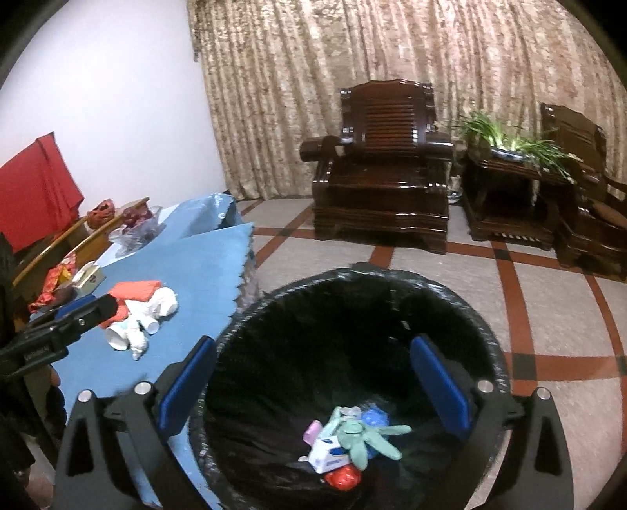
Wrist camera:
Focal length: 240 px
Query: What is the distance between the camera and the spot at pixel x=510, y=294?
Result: 83.0 centimetres
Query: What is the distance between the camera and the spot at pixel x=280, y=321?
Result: 32.7 centimetres
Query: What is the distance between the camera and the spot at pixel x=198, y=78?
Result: 185.9 centimetres
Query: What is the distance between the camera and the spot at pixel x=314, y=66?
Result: 152.7 centimetres
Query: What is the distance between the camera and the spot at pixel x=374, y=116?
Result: 146.8 centimetres
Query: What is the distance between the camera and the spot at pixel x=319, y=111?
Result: 180.8 centimetres
